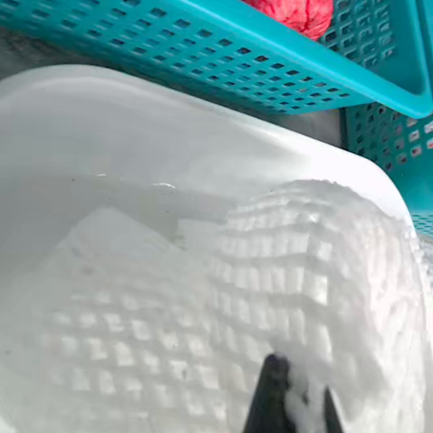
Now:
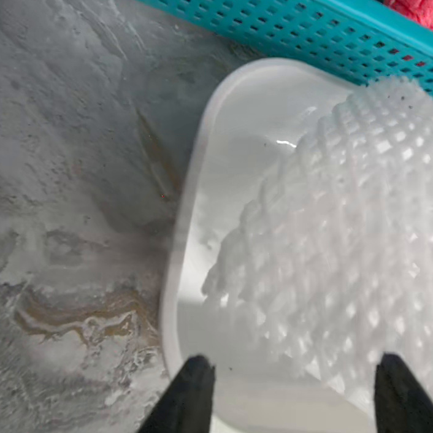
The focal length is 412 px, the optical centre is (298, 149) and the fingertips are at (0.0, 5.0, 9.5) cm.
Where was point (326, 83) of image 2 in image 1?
[153, 97]
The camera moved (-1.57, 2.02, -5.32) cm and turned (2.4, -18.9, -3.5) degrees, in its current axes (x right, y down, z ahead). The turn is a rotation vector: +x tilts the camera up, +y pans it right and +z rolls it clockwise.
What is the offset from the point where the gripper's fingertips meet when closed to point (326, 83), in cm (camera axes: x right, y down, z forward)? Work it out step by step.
Match in image 1: (153, 97)
Lens distortion: small
Without the rotation = (153, 97) rotated by (-2.4, 18.9, 3.5) degrees = (297, 113)
Shift in y = 113 - 83 = 30 px
Pixels from centre = 113 - 149 = -36 px
Depth = (focal length · move down - pixels from centre · move ahead) / shift = (412 · 2.02 - (-36) · (-5.32)) / 30 = (832.24 - 191.52) / 30 = 640.72 / 30 = 21.4 cm
Right of the camera ≈ 1.5 cm
Down from the camera ≈ -3.2 cm
From the fingertips = (right, down, depth) - fingertips = (1.5, -3.2, 21.4) - (0.0, 5.0, 9.5) = (1.5, -8.2, 11.9) cm
If I closed now, would that point be between the fingertips? no
